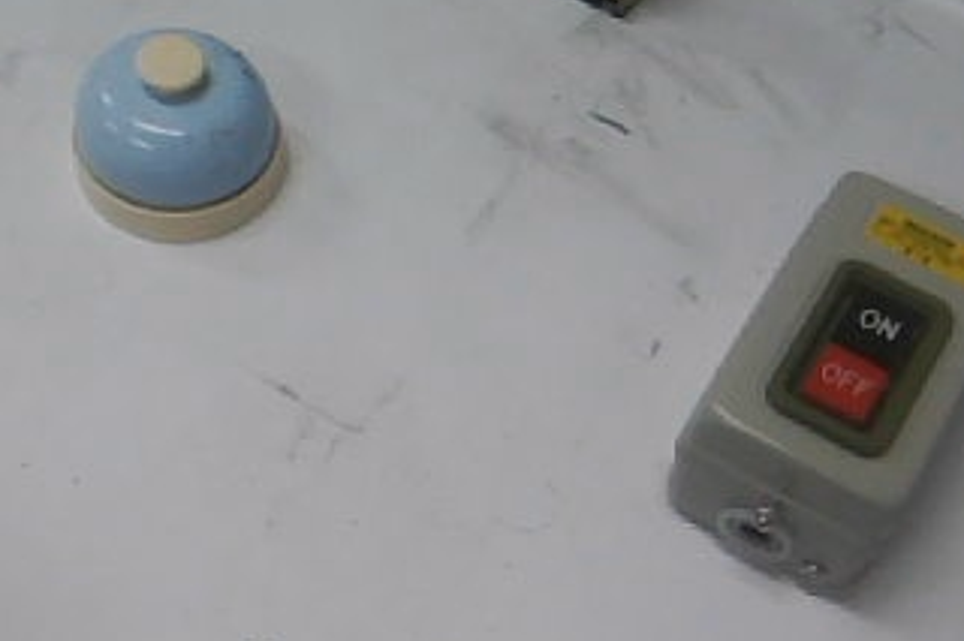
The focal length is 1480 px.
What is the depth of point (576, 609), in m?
0.391
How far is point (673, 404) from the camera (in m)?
0.423
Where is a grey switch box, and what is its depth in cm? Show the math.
Position in the image: (808, 440)
Edge pixels: (747, 560), (929, 204)
Apparent size = sqrt((929 - 747)^2 + (560 - 204)^2) = 400 px
True size ≈ 10.7 cm
Distance = focal length * true size / apparent size = 1480 * 10.7 / 400 = 39.6 cm
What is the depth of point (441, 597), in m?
0.390
